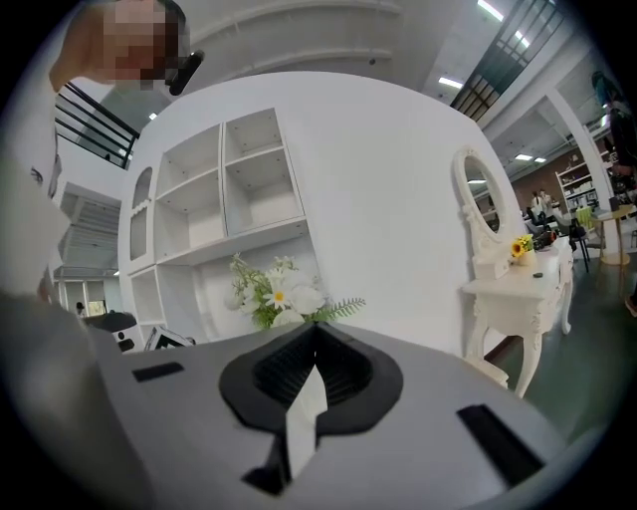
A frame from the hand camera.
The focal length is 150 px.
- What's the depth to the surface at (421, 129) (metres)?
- ~0.792 m
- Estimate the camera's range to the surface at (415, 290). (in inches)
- ~27.8 in
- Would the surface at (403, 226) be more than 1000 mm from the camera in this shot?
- No
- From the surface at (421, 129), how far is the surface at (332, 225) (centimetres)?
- ~102.8 cm
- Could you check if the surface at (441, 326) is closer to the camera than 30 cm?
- No
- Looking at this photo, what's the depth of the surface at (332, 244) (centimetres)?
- ~72.5 cm
